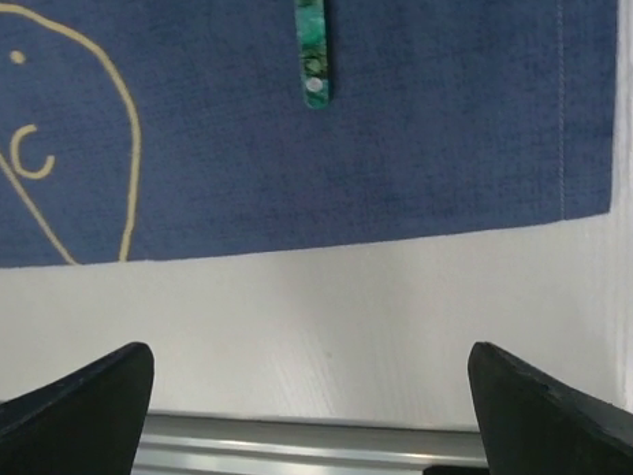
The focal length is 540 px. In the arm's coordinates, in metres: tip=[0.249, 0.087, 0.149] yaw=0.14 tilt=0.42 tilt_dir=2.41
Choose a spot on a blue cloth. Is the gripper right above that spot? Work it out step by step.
Blue cloth: at (138, 65)
Going straight down, the gripper lands at: (389, 178)
Offset right in the image ≈ -0.127 m
Offset up in the image ≈ 0.045 m
Image right, in the arm's axes = (cos(yaw), sin(yaw)) = (cos(0.14), sin(0.14)) = (0.990, 0.140)
Image up, in the arm's axes = (-sin(yaw), cos(yaw)) = (-0.140, 0.990)
Move = offset right * image right + offset up * image up = -0.127 * (0.990, 0.140) + 0.045 * (-0.140, 0.990) = (-0.132, 0.027) m
New position = tip + move = (0.249, 0.087) + (-0.132, 0.027) = (0.117, 0.114) m
Distance to move = sqrt((-0.132)^2 + 0.027^2) = 0.135 m
Lined up (within 0.02 m)? 0.135 >= 0.02, so no
